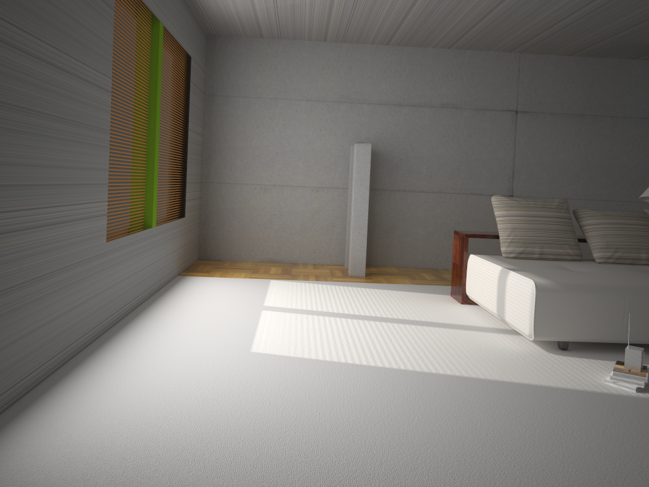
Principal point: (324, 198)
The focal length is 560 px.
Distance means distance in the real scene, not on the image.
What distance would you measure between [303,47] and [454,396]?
5827 mm

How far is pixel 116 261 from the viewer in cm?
428

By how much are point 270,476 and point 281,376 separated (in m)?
1.13

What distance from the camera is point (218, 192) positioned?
7890 millimetres

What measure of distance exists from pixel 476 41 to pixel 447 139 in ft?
4.55

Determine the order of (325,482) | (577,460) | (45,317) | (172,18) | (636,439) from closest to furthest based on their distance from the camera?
1. (325,482)
2. (577,460)
3. (636,439)
4. (45,317)
5. (172,18)

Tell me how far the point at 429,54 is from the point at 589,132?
2593mm

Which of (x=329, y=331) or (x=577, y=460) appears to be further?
(x=329, y=331)

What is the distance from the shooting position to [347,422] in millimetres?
2749

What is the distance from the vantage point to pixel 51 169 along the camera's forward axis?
3.08 m

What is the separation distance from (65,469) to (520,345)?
10.6 ft

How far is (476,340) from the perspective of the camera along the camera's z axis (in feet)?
14.2

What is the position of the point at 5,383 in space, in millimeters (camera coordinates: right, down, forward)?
(-1527, 883, 2681)

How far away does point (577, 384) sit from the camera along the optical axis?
3.44 metres

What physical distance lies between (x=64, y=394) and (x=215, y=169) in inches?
203

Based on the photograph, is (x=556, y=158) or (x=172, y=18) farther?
(x=556, y=158)

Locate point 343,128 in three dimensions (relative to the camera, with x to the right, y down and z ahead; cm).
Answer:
(27, -100, 794)

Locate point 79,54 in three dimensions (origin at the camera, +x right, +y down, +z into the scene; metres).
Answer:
(-1.48, -0.87, 3.39)

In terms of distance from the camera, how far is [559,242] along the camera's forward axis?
537 centimetres

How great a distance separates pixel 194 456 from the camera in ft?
7.69

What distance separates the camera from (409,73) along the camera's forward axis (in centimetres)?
796

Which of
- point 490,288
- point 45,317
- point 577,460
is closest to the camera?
point 577,460

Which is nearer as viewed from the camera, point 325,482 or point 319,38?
point 325,482
